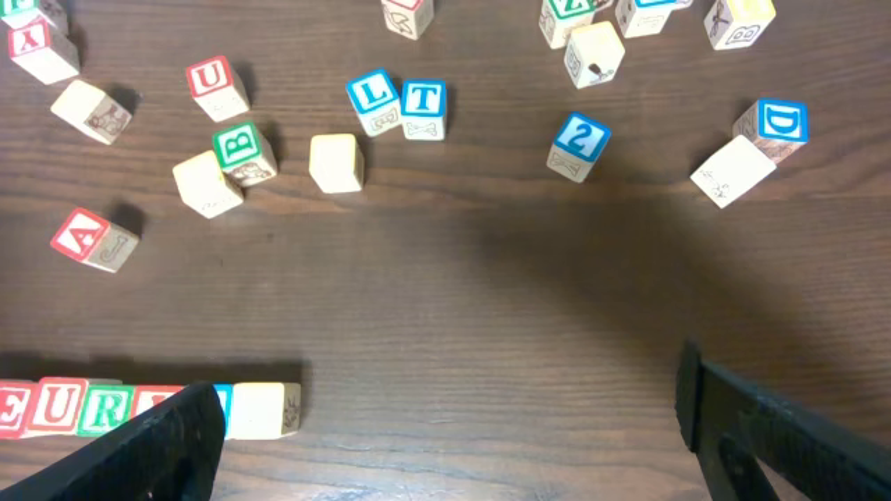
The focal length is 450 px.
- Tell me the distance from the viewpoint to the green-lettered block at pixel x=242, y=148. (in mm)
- 307 millimeters.
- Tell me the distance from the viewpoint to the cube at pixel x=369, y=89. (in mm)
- 316 millimeters.
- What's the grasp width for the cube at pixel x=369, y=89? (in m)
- 0.031 meters.
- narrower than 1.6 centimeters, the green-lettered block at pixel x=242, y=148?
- No.
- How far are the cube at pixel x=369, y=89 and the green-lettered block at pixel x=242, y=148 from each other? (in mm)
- 96 millimeters.
